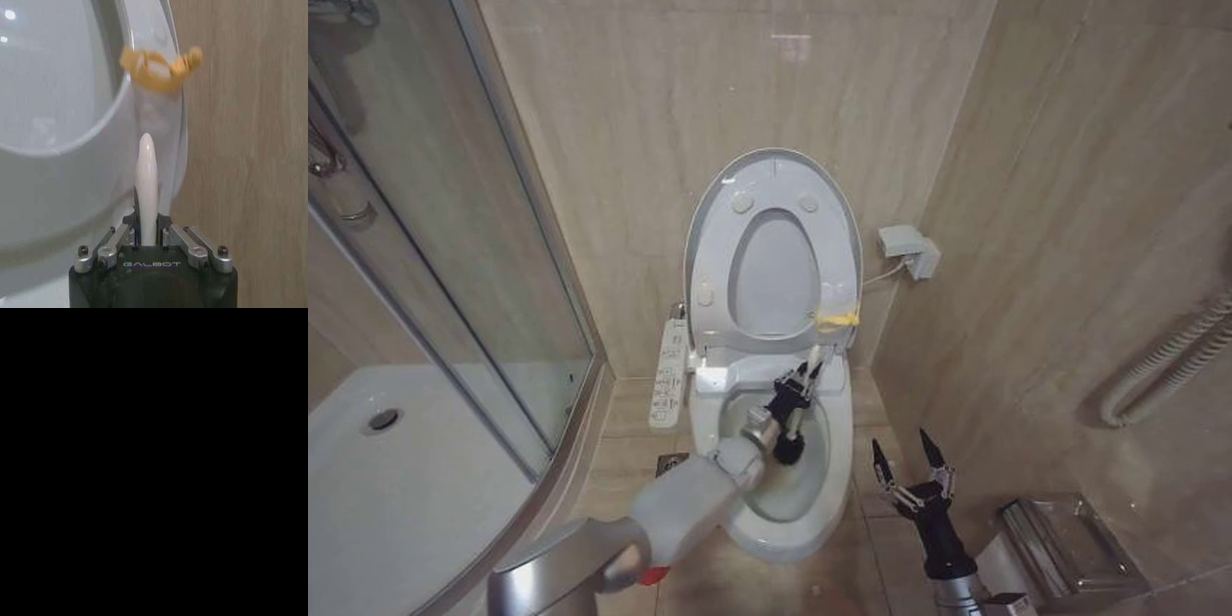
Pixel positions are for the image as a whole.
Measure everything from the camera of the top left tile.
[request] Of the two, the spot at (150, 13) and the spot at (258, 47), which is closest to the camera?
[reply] The spot at (150, 13), it seems.
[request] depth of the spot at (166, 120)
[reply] It's about 23.4 centimeters away.
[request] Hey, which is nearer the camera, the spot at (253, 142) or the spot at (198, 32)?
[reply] The spot at (253, 142), it seems.
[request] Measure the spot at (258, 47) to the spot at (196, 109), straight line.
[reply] Estimated: 17.0 centimeters.
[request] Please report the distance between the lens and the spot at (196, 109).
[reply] I'd estimate 55.3 centimeters.
